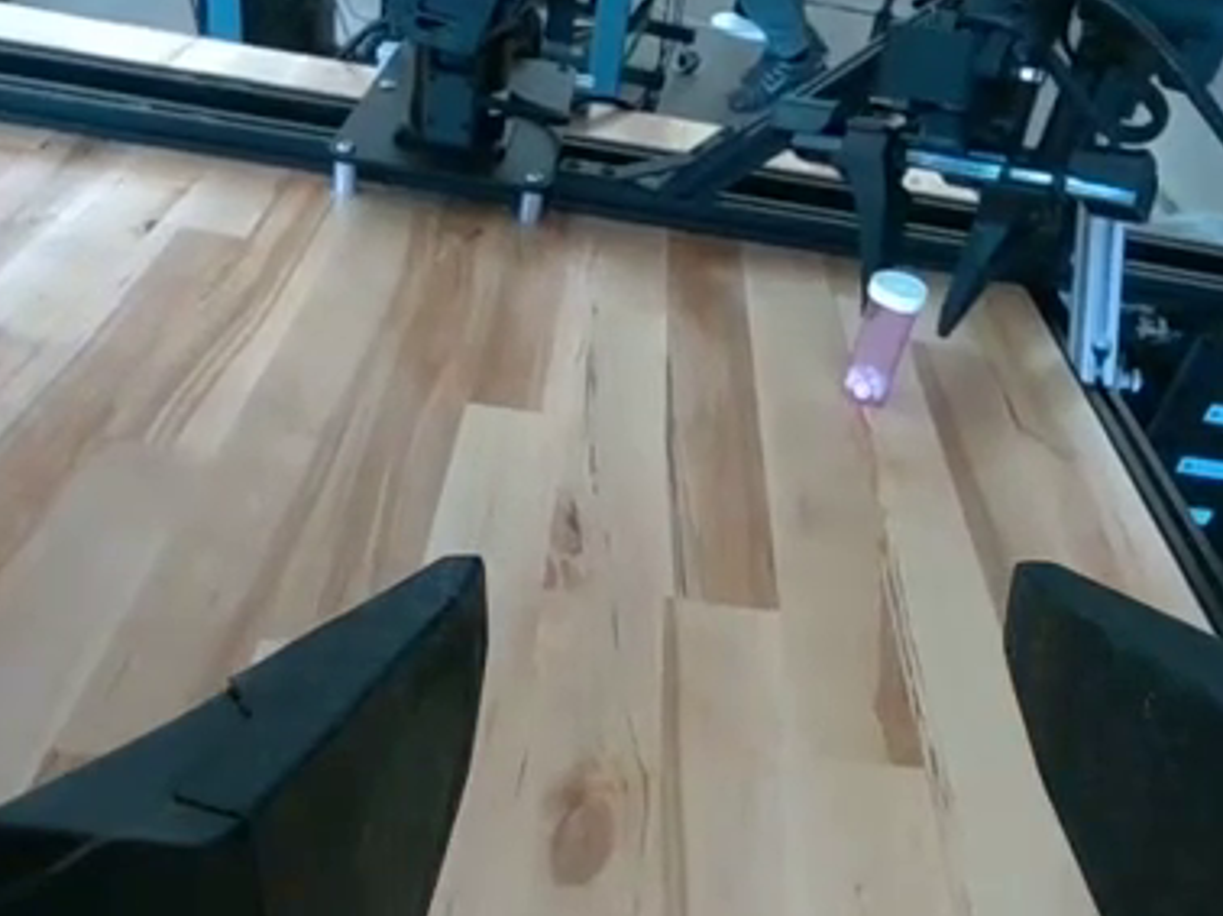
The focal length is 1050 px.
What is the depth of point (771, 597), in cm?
39.6
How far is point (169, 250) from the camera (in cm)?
51.3
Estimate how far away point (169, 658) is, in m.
0.327
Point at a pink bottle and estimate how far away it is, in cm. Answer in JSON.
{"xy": [894, 309], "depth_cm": 49.1}
